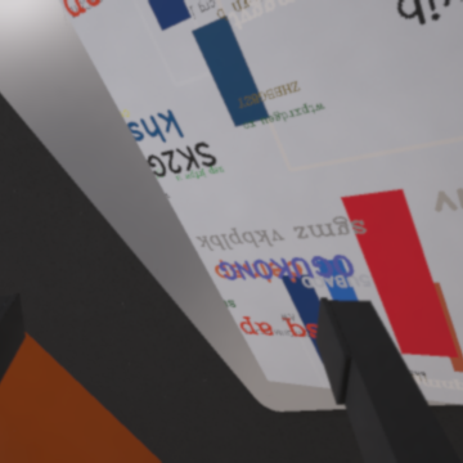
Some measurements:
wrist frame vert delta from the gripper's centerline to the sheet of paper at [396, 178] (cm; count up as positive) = 1.3
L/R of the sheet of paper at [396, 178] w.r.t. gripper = right
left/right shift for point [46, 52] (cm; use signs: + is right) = -6.3
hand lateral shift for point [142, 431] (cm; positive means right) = -4.9
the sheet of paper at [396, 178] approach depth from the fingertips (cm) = 6.9
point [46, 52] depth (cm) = 23.4
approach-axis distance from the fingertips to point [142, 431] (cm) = 24.2
